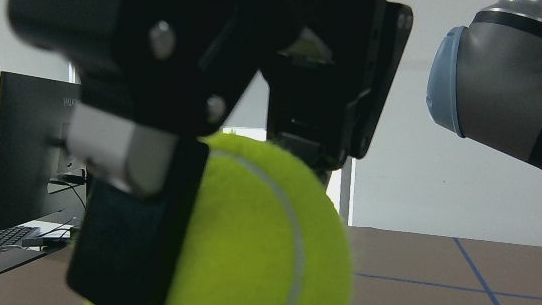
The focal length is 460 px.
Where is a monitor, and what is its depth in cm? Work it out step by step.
Pixel: (37, 181)
Endpoints: (34, 219), (48, 79)
Size in pixels = √((48 - 34)² + (219 - 79)²) = 141 px
Physical size ≈ 31.2 cm
Distance from the camera = focal length · physical size / size in pixels = 460 · 31.2 / 141 = 101.8 cm
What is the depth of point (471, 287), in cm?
83.2
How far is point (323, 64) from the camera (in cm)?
15.6
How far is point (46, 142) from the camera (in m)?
1.048
